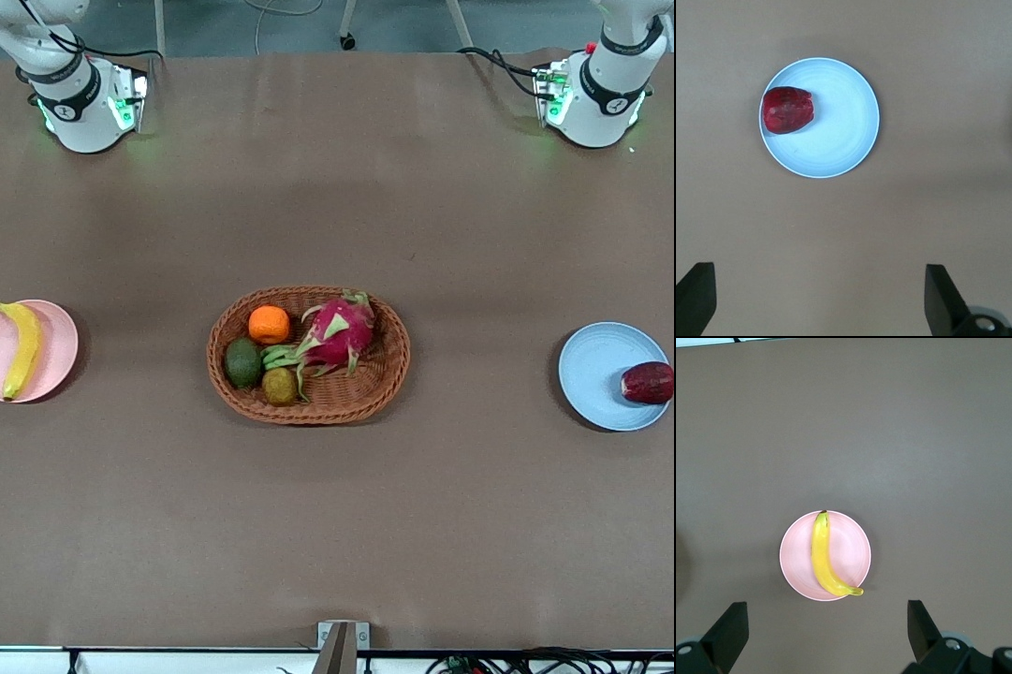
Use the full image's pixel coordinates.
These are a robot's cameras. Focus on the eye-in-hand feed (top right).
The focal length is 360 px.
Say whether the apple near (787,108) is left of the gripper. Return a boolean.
True
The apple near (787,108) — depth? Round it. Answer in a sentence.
Its depth is about 54 centimetres.
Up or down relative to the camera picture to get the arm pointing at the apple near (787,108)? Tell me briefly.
Up in the wrist-cam view.
